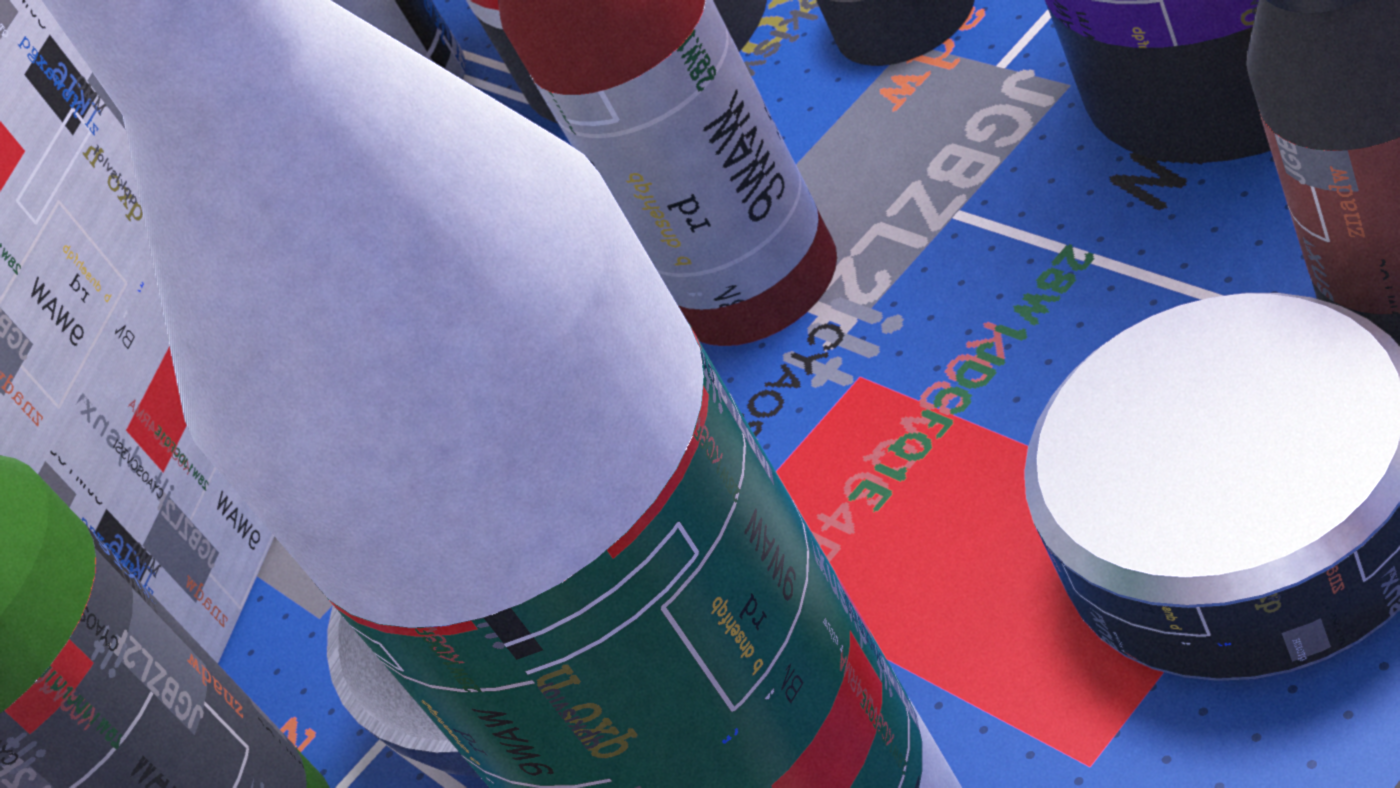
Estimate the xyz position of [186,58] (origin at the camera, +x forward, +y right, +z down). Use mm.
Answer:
(292, -69, -45)

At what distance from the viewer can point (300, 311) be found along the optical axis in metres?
0.31

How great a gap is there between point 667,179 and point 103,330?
15.0 centimetres

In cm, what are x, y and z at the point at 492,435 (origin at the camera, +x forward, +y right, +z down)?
(31.7, -3.0, 0.6)

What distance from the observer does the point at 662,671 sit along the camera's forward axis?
35.7 centimetres

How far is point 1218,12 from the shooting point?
52.7cm

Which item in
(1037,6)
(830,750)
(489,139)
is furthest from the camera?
(1037,6)

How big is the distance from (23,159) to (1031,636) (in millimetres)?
271

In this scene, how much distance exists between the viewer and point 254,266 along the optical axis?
1.004 ft

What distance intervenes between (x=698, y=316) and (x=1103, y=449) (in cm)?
15.2

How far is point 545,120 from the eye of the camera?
0.70 m

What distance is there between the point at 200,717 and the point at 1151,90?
279mm

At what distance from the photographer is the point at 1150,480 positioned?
0.46 metres

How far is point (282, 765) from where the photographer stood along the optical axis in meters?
0.52

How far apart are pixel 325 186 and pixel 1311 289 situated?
29.5 cm

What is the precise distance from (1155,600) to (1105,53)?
0.561ft

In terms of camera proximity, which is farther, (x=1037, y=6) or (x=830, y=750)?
(x=1037, y=6)

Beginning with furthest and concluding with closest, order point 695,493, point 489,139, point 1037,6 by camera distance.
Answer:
point 1037,6, point 695,493, point 489,139

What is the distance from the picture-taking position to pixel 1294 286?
0.52 meters

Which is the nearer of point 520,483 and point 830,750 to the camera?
point 520,483

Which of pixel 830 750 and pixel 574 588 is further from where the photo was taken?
pixel 830 750

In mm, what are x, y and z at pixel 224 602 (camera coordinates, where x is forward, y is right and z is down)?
(593, -129, 57)

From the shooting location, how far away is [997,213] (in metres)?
0.58
